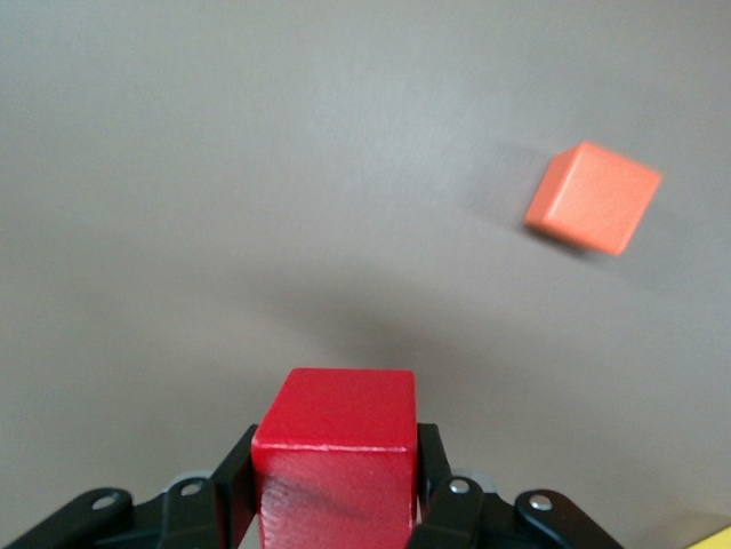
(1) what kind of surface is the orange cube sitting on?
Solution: plain smooth grey surface
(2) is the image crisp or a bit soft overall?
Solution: a bit soft and blurry
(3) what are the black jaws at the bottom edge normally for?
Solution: gripping and holding objects
(4) which of the orange cube at x=592, y=197 and the red block at x=335, y=458 does the camera see from farther away
Solution: the orange cube
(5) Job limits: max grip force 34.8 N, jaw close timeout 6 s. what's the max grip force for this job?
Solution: 34.8 N
